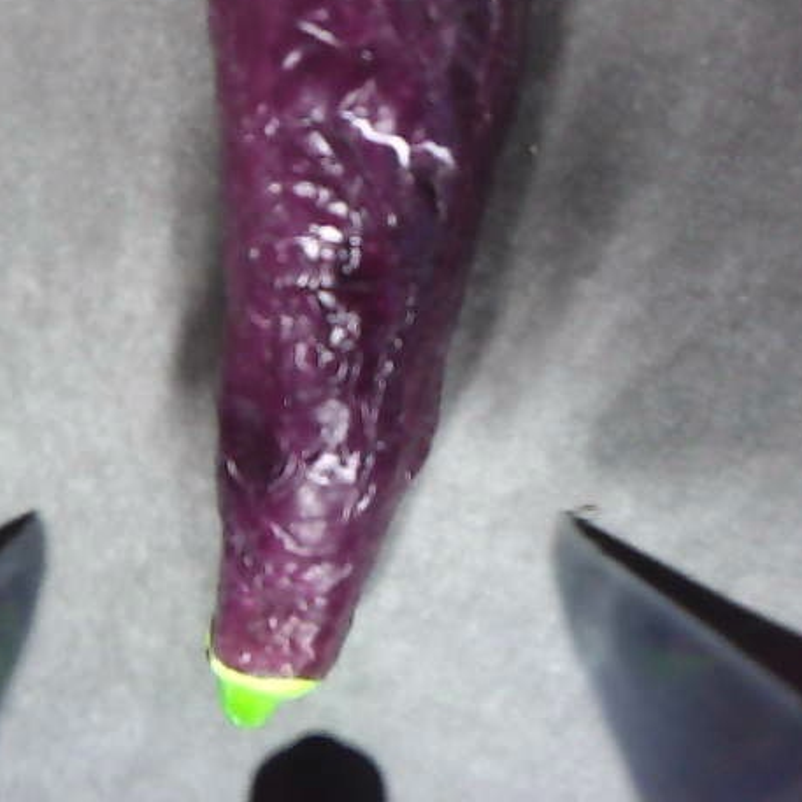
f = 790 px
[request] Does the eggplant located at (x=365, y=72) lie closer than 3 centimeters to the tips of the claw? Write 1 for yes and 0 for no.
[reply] 0
